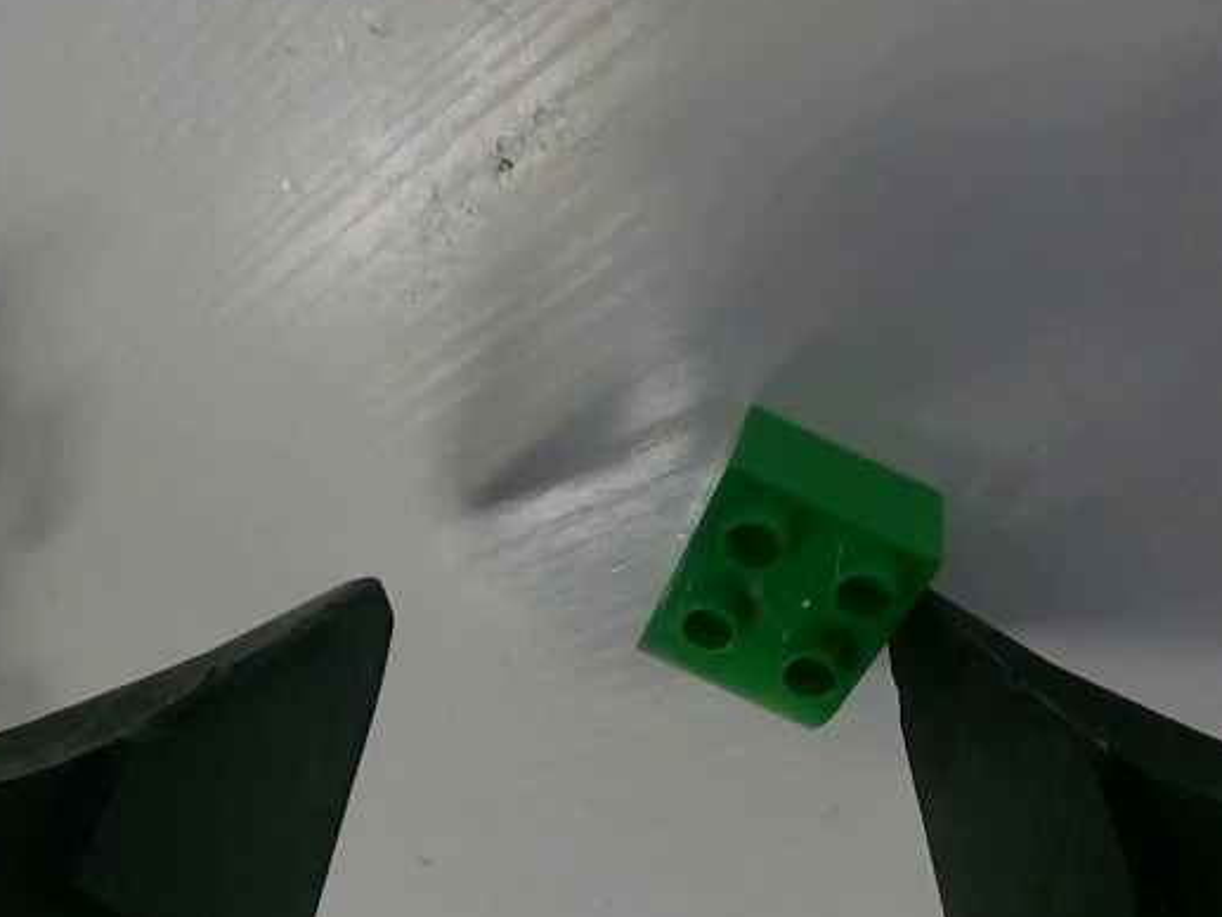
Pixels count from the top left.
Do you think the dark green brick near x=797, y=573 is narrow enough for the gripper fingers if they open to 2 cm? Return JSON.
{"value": false}
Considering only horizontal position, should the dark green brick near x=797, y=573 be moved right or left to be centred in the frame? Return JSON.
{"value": "left"}
